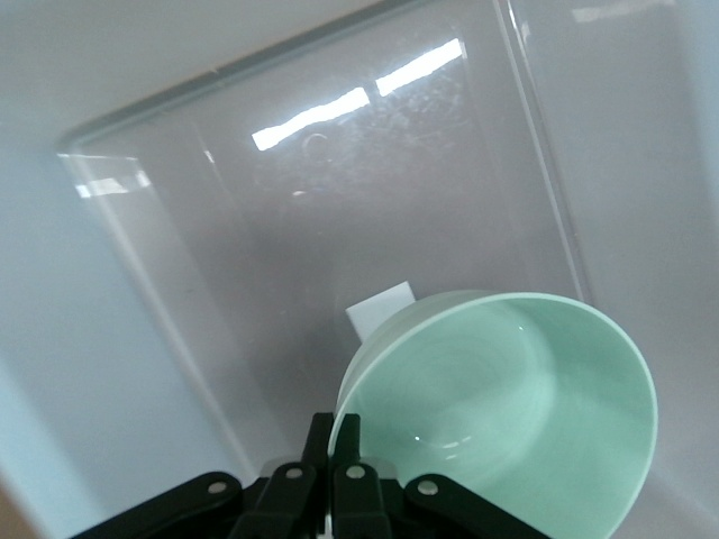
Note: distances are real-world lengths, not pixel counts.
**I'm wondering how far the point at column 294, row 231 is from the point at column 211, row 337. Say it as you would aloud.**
Seven centimetres.

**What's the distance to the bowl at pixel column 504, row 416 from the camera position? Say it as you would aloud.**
Nineteen centimetres.

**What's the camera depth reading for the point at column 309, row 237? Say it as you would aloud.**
Twenty-two centimetres.

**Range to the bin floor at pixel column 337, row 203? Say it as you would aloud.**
Twenty-two centimetres.

